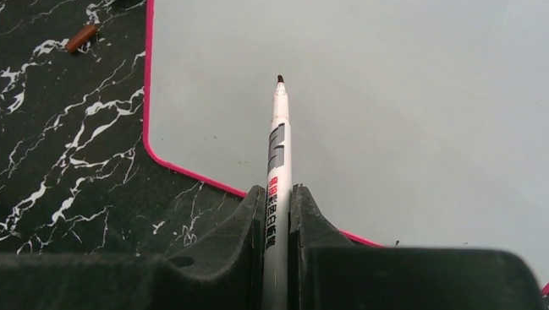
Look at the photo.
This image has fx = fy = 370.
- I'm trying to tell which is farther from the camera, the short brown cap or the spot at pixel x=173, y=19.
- the short brown cap
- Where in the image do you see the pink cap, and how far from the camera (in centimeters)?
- I can't see the pink cap here.
